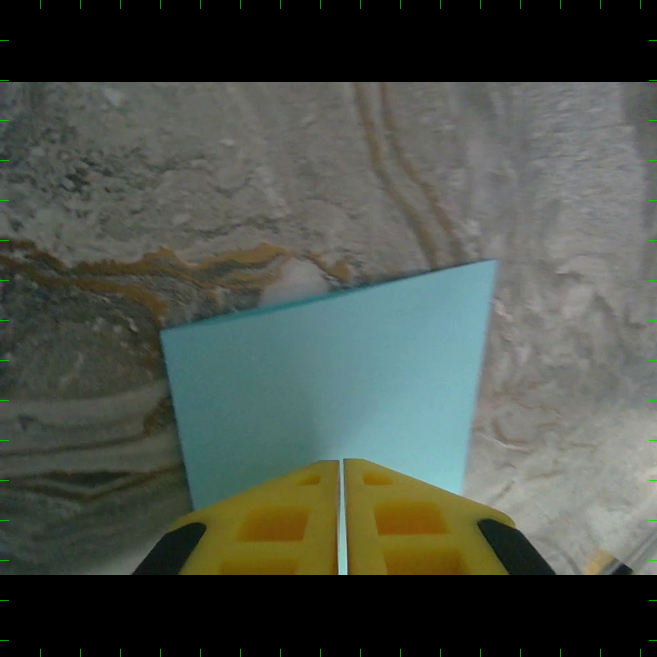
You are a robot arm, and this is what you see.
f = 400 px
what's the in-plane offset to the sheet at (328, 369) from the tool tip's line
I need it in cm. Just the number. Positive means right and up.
(-0.3, 2.0)
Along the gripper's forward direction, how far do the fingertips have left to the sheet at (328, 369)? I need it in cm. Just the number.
1.7
